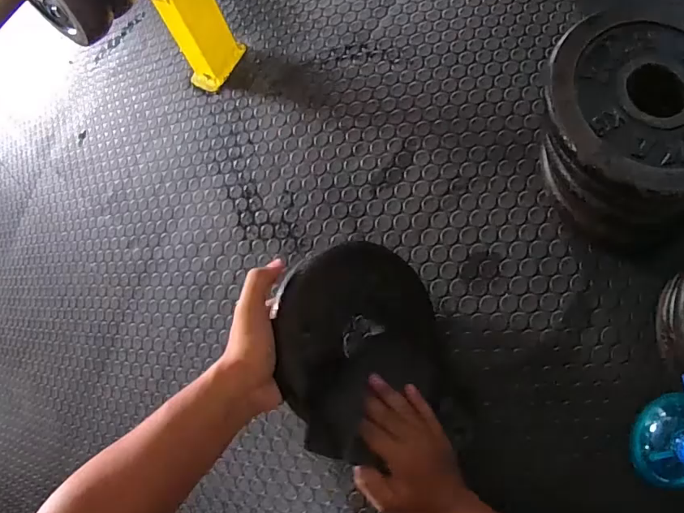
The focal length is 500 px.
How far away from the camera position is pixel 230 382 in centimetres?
37.7

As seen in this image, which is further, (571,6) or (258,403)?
(571,6)

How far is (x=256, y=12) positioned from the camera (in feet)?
2.414

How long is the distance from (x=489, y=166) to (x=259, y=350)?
1.108 feet

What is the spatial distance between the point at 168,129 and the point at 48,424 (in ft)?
1.786

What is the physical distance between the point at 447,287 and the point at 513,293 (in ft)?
0.242

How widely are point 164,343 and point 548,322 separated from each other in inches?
19.93

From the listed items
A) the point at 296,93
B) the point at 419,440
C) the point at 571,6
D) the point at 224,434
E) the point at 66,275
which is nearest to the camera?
the point at 224,434

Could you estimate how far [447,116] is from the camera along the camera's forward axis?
1.927 ft

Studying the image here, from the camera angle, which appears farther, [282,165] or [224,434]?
[282,165]

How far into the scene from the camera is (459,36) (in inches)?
23.61

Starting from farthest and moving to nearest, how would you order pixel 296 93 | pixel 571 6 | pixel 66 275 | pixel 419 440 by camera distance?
pixel 66 275, pixel 296 93, pixel 571 6, pixel 419 440

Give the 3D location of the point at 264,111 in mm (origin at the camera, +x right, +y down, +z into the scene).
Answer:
(-113, -204, 686)

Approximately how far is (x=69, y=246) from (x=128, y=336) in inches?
9.09

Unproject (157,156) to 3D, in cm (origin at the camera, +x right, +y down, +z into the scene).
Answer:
(-29.6, -15.6, 74.5)

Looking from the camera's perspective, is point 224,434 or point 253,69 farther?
point 253,69

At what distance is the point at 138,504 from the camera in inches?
11.89

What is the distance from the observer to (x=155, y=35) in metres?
0.815

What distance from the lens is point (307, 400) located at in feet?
1.429

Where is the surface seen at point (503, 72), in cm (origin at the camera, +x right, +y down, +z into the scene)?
(19.5, -23.2, 57.2)

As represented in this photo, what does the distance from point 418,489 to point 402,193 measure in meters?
0.333

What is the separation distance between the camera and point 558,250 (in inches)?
20.09

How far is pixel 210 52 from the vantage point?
67.1cm
